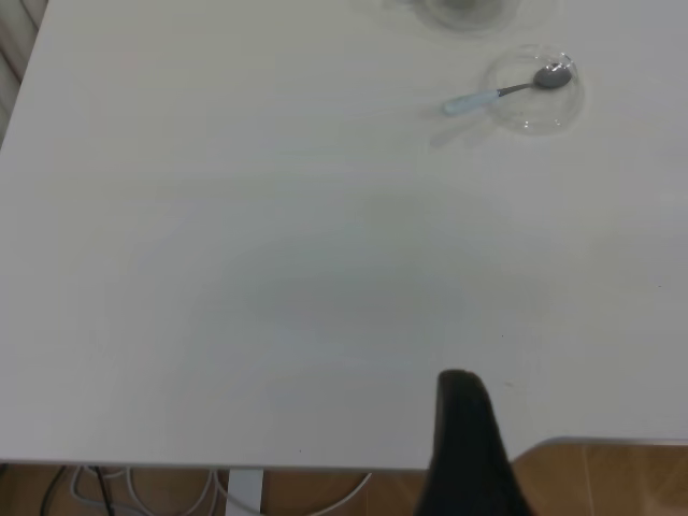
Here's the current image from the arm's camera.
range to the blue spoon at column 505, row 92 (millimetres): 575
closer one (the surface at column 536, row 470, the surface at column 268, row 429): surface at column 268, row 429
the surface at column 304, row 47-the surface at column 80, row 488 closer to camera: surface at column 304, row 47
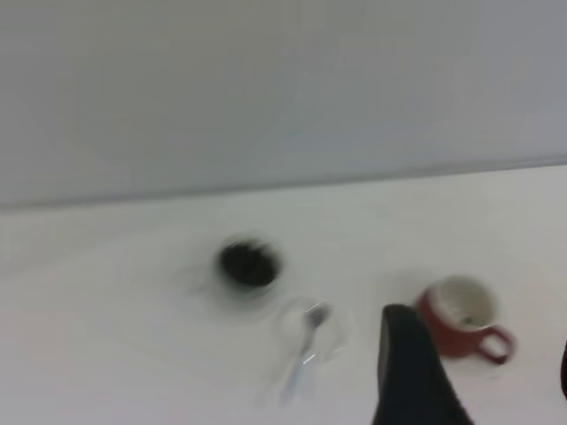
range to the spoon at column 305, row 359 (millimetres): 664
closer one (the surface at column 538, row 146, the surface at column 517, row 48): surface at column 517, row 48
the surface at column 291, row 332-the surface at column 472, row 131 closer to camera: surface at column 291, row 332
